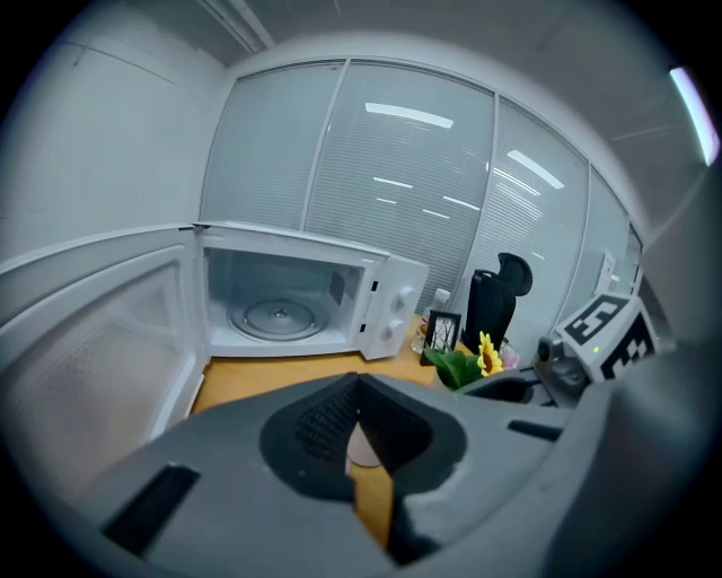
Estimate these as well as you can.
Looking at this photo, is the spot at x=276, y=180 or the spot at x=216, y=374 farther from where the picture was taken? Answer: the spot at x=276, y=180
So how far is the spot at x=301, y=303 from the spot at x=475, y=374? Answer: 47.1 cm
Tell me how far into the scene the spot at x=475, y=374 sits, measured from the camera. Answer: 23.0 cm
distance camera the spot at x=301, y=303 Answer: 50.7 cm
Please determine whether the spot at x=392, y=332 is closer to the camera than the spot at x=438, y=206. Answer: yes
How far off is the spot at x=438, y=206 from the spot at x=276, y=180? Answer: 107.0 cm
Are the camera and the spot at x=318, y=227 separated by more than 70 cm? Answer: yes
I'd like to know the distance between the spot at x=392, y=332 and the spot at x=318, y=227. Answer: 90.6 cm
